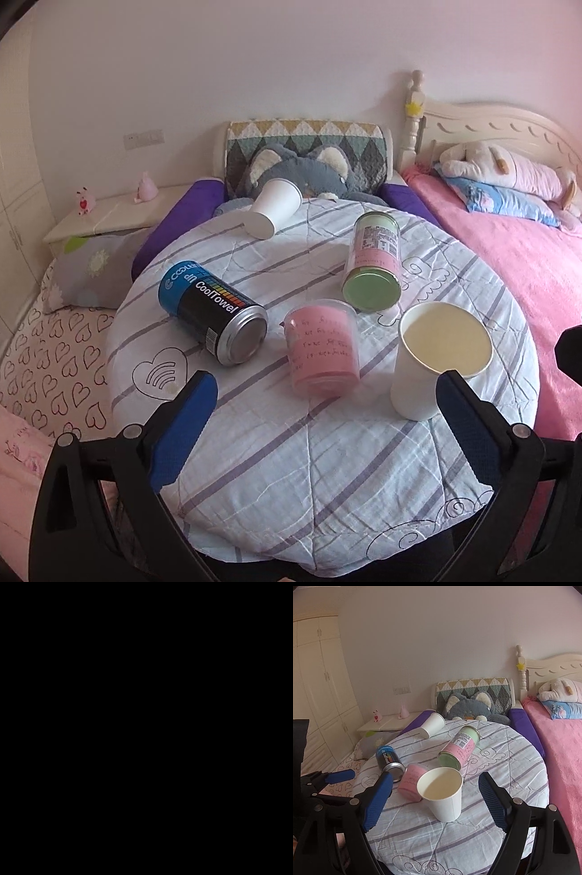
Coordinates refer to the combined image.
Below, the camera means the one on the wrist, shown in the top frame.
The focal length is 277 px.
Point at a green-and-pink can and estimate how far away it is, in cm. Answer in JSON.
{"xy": [374, 264], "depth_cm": 28.0}
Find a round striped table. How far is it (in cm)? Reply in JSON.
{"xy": [313, 483], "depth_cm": 17.3}
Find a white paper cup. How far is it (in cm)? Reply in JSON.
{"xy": [438, 359], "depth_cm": 19.3}
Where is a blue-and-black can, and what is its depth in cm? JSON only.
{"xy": [215, 310], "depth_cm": 22.4}
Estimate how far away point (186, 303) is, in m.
0.23
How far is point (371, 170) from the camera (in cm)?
103.6
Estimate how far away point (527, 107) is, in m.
0.95
